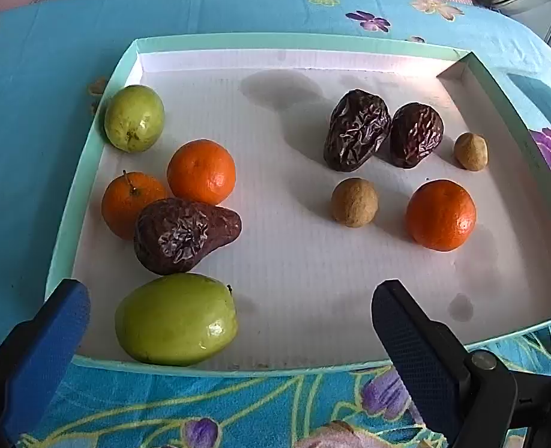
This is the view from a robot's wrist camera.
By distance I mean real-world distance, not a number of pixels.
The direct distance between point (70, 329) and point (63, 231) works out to 87 millimeters.
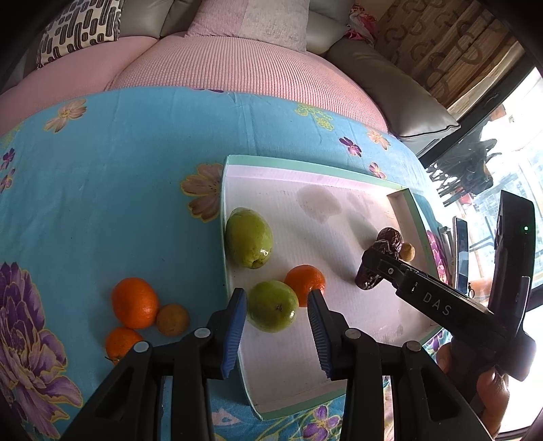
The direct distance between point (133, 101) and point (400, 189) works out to 435 millimeters.
